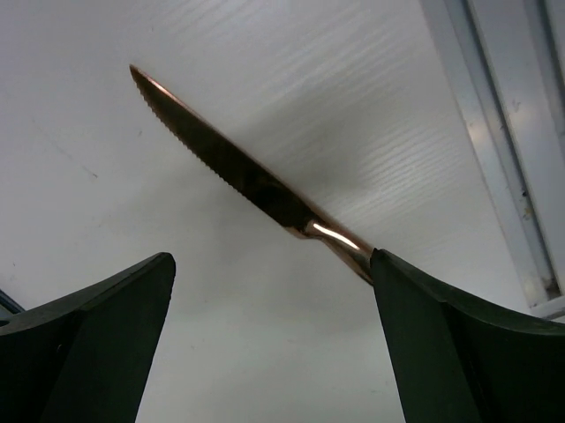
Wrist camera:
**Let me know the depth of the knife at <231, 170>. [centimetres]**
18.3 cm

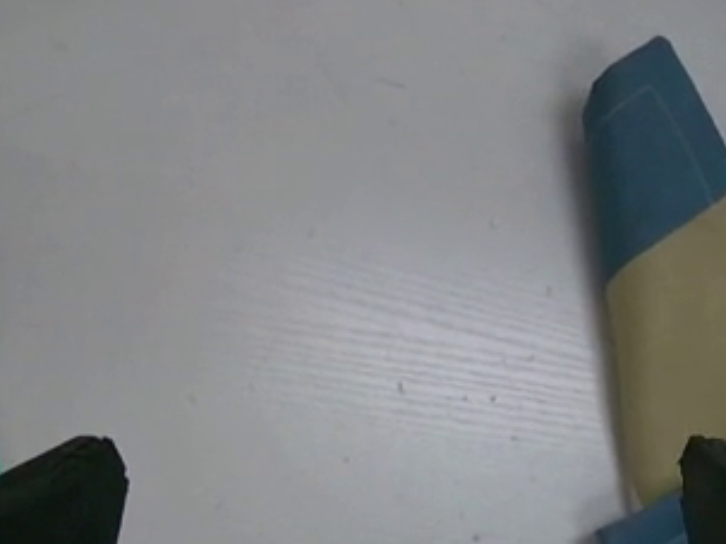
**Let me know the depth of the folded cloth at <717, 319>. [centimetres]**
45.0 cm

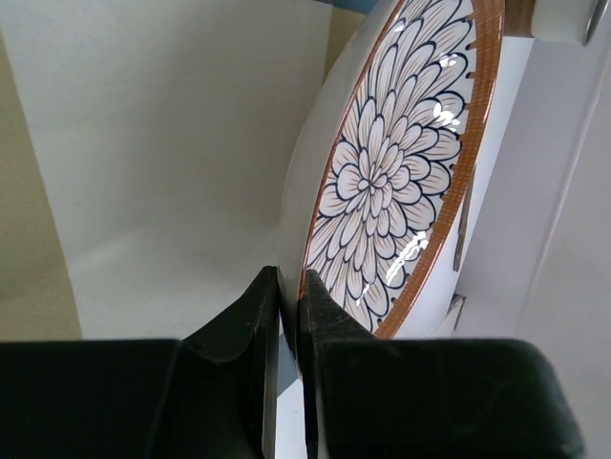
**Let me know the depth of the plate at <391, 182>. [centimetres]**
22.7 cm

